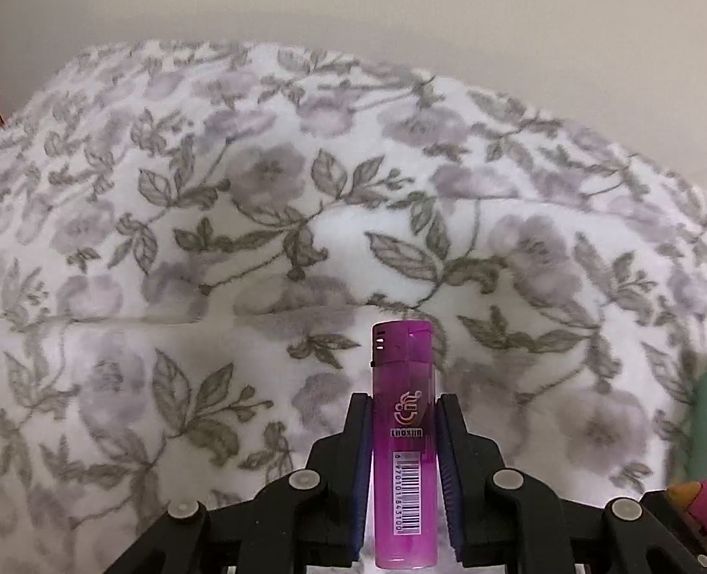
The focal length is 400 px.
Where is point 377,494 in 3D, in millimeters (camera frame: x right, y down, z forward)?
(6, 64, 109)

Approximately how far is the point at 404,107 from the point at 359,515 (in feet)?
1.095

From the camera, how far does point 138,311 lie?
0.242m

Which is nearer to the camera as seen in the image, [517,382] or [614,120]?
[517,382]

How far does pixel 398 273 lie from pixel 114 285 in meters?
0.205

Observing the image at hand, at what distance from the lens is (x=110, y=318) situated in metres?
0.239

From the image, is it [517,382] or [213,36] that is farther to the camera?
[213,36]

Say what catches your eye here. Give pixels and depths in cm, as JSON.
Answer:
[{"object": "floral blanket", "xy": [208, 248], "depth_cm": 26.3}, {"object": "box", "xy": [702, 415], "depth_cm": 18.6}, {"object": "translucent purple lighter", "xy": [405, 441], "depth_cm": 11.1}]

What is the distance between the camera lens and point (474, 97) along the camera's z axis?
33.9 cm

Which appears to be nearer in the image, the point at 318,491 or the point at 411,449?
the point at 318,491

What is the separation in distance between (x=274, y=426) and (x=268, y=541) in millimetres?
158

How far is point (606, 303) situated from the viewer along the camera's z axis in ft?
0.778

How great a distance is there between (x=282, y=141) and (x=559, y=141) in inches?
9.79

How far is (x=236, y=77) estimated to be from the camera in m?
0.363

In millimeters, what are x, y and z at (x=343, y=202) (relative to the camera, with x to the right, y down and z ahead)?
(-8, -61, 278)

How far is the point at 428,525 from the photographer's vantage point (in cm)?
10.2

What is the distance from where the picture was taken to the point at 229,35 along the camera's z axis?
1.359 ft

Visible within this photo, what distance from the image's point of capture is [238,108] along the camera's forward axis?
0.334 meters
